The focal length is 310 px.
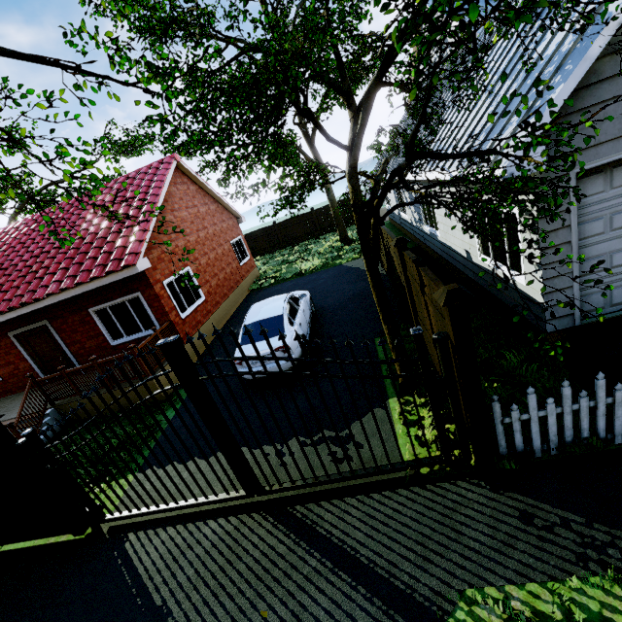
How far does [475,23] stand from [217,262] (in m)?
13.7

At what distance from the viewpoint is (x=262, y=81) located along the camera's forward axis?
12.4ft

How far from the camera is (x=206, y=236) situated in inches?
555

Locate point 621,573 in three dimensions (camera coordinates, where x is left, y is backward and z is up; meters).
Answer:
(-2.88, -2.88, -2.44)

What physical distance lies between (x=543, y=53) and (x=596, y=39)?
1384mm

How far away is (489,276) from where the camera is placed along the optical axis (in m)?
7.09

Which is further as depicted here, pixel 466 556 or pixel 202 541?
pixel 202 541

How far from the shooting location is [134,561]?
15.4 ft

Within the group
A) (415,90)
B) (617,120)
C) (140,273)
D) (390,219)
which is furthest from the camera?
(390,219)

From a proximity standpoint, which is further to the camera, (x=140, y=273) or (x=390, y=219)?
(x=390, y=219)

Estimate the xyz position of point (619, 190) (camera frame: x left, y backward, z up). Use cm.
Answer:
(-450, -453, 175)

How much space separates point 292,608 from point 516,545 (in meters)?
2.56

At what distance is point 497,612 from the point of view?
294cm

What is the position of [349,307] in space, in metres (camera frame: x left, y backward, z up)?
(-1.28, -10.41, 0.11)

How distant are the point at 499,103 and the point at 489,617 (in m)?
7.12

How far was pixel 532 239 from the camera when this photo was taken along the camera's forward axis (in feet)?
8.93

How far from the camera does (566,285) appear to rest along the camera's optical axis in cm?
498

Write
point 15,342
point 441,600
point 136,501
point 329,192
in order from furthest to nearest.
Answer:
point 329,192 > point 15,342 > point 136,501 > point 441,600

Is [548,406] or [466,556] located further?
[548,406]

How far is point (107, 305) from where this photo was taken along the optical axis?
1002 centimetres

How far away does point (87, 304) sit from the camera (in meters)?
10.1

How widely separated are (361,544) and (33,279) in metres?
12.3

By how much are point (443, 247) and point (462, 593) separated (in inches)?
354
